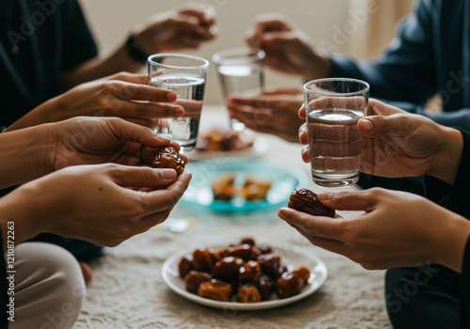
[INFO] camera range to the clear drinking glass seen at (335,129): 87 centimetres
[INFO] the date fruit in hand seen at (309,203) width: 2 centimetres
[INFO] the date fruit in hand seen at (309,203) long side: 5 centimetres
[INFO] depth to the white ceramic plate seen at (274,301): 97 centimetres
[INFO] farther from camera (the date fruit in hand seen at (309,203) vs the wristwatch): the wristwatch
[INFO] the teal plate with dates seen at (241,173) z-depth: 136 centimetres
